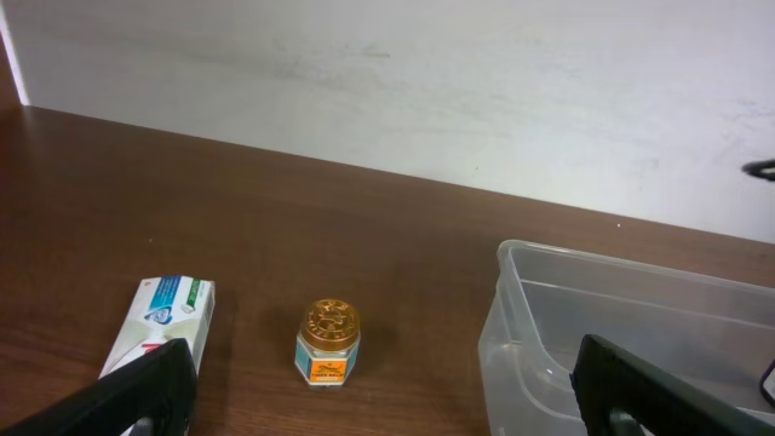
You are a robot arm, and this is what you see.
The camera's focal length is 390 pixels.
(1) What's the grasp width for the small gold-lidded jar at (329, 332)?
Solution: Approx. 4.1 cm
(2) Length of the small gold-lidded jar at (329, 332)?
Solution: Approx. 5.9 cm
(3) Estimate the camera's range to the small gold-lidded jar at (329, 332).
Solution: Approx. 25.5 cm
